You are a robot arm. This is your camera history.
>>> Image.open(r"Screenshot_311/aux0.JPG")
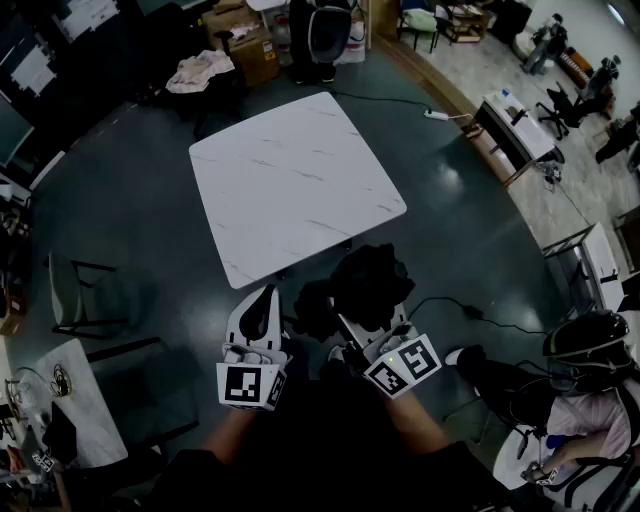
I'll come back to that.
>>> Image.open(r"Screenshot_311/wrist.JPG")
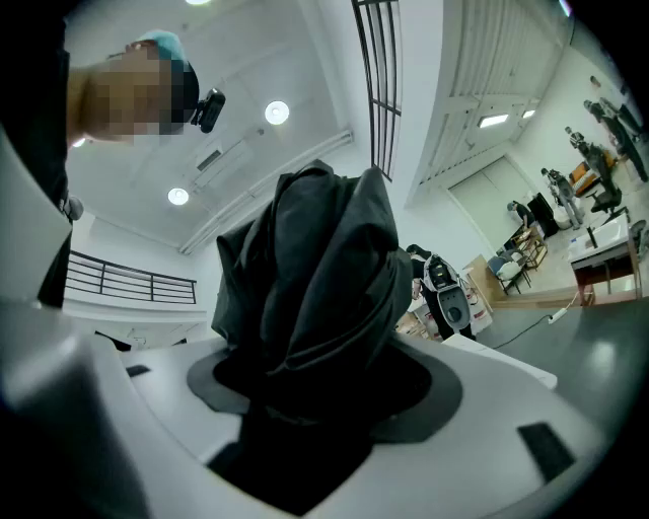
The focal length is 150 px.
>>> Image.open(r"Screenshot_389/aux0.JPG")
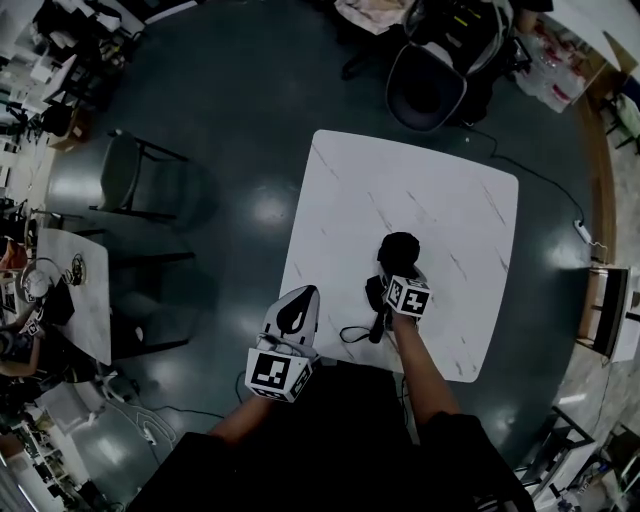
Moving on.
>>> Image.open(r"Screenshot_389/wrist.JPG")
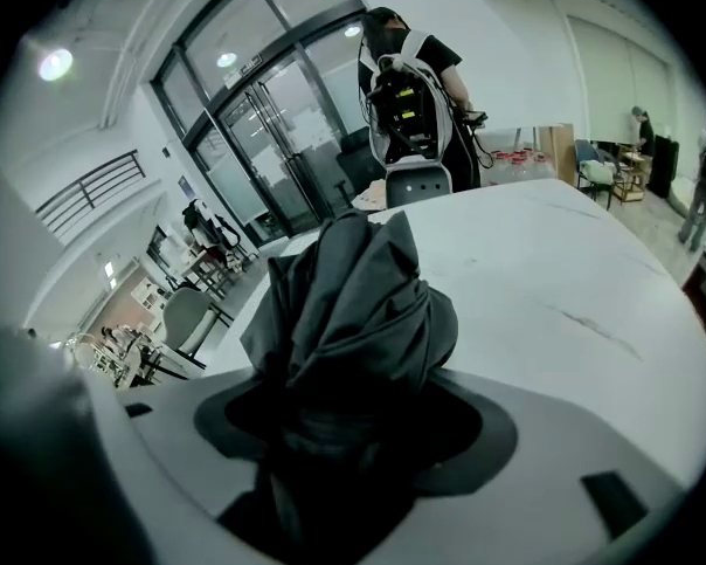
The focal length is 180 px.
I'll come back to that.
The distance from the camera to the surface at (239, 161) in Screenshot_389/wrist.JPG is 215 cm.
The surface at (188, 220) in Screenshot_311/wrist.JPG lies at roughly 367 cm from the camera.
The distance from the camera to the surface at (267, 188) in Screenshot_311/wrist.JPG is 372 cm.
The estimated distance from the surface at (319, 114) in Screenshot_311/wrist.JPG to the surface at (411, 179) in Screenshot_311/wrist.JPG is 259 cm.
